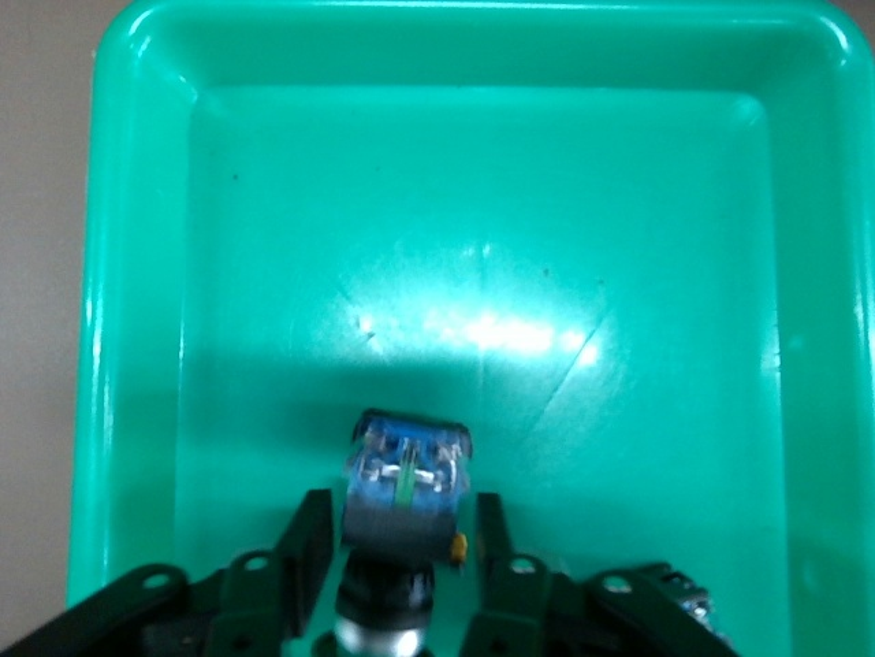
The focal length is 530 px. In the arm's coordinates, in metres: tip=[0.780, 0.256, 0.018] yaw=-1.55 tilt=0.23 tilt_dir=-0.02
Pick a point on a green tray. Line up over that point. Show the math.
Green tray: pixel (569, 229)
Going straight down, the gripper lands at: (406, 523)
Error right in the picture ≈ 0.059 m
Error up in the picture ≈ 0.098 m
Picture right, in the arm's axes = (cos(yaw), sin(yaw)) = (cos(-1.55), sin(-1.55)) = (0.021, -1.000)
Picture up, in the arm's axes = (-sin(yaw), cos(yaw)) = (1.000, 0.021)
Move = error right × picture right + error up × picture up = 0.059 × (0.021, -1.000) + 0.098 × (1.000, 0.021) = (0.099, -0.057) m
Target = tip + move = (0.780, 0.256) + (0.099, -0.057) = (0.879, 0.199) m
Distance to move = √(0.099² + (-0.057)²) = 0.114 m
Lined up before moving (within 0.02 m)? 0.114 ≥ 0.02, so no
